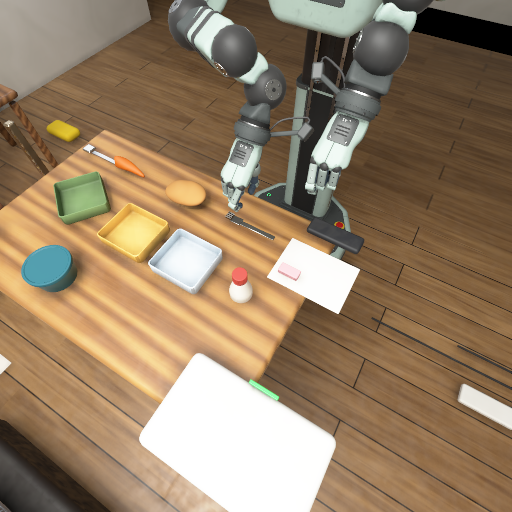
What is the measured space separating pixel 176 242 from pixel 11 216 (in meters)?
0.454

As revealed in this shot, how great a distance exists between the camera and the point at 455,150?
7.057ft

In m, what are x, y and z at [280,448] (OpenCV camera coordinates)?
(0.041, 0.320, 0.545)

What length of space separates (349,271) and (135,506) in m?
1.139

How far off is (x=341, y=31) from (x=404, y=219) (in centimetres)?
133.5

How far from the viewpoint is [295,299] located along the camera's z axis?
736 mm

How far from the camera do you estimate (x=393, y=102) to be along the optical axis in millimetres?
2428

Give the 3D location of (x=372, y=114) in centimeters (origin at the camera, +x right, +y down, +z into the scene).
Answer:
(16.3, -19.8, 45.8)

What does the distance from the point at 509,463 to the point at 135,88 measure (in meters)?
3.078

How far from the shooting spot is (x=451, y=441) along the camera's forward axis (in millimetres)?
1269

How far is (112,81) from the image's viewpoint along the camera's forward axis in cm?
256.9

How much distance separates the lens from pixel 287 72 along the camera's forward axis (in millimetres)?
2640

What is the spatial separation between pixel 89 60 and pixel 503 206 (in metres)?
3.236

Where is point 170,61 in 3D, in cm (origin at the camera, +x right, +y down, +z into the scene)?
(-71.2, -161.9, 272.5)

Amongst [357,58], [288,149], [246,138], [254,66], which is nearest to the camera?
[357,58]

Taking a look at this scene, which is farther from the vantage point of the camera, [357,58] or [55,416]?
[55,416]

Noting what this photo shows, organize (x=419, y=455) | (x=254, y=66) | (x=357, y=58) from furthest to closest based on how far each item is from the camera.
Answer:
(x=419, y=455)
(x=254, y=66)
(x=357, y=58)

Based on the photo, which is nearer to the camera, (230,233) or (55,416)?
(230,233)

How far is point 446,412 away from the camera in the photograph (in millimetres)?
1323

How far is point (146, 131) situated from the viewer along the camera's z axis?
7.377 feet

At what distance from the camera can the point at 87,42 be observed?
2.689m

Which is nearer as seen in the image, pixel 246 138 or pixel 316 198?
pixel 246 138

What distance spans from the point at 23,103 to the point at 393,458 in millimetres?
3156
